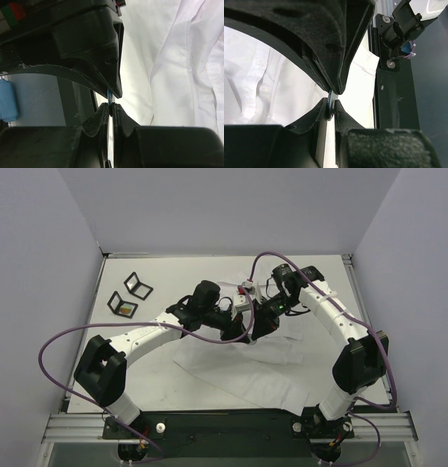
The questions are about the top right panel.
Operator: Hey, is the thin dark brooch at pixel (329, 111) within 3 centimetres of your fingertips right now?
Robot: no
